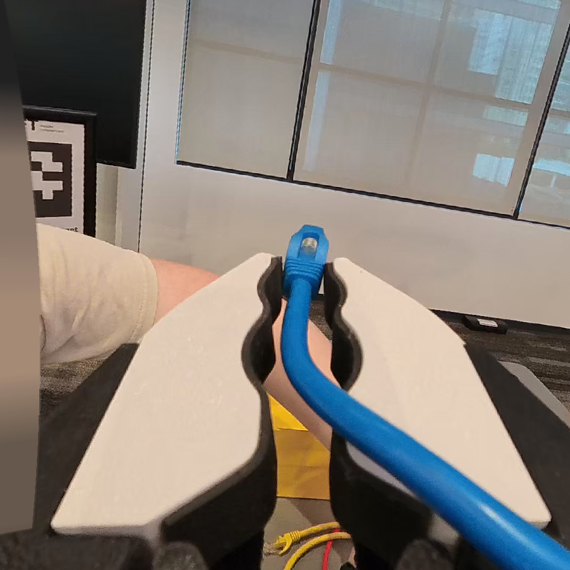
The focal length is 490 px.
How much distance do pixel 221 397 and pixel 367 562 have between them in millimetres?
246

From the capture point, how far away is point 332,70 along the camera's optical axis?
9.681 feet

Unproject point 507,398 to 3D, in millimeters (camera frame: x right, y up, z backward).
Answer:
(38, -19, -81)

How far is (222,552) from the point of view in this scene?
0.243 feet

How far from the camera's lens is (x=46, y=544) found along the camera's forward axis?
0.063 m

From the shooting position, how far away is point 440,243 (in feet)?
10.525

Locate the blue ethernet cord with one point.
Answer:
(447, 491)

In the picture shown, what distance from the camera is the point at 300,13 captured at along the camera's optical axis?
285.7 centimetres

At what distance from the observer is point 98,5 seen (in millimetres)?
1435

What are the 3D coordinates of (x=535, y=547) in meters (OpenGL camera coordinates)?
(0.028, -0.029, -0.052)

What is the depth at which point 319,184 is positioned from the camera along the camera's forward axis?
315.2cm

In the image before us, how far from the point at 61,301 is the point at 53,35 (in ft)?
4.533

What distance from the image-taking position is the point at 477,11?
112.50 inches
